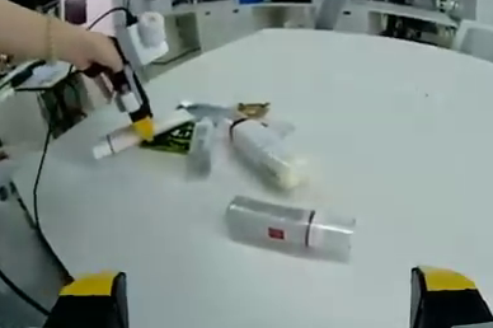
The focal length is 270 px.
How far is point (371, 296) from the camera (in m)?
0.195
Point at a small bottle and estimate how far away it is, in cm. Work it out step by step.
Position in the image: (256, 223)
Edge pixels: (226, 217), (350, 240)
Size in pixels = √((350 − 226)² + (240 − 217)²) = 126 px
Real size ≈ 12.0 cm
Distance = focal length × real size ÷ size in pixels = 270 × 12.0 ÷ 126 = 25.7 cm
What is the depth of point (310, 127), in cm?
42.1
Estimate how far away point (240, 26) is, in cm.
256.1
